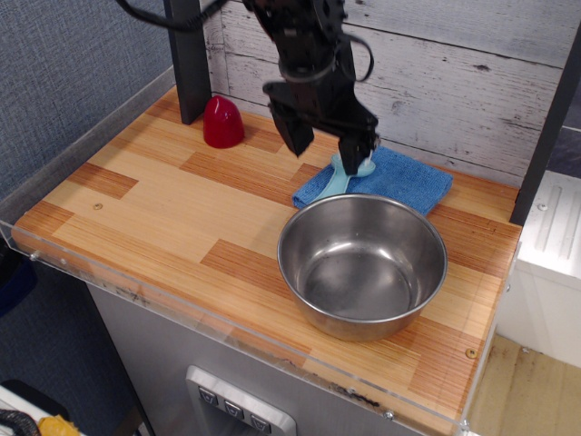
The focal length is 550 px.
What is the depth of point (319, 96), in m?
0.39
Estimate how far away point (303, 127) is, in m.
0.47
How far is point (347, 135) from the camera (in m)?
0.42
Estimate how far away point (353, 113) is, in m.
0.41
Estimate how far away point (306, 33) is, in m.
0.35
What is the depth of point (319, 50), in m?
0.36
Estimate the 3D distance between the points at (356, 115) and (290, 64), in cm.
6.3
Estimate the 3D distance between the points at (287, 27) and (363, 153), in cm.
13.8
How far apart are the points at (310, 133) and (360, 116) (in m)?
0.09
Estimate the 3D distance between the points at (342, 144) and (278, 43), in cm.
9.4
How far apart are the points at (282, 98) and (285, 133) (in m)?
0.04
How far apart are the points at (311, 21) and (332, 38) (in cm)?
2.0
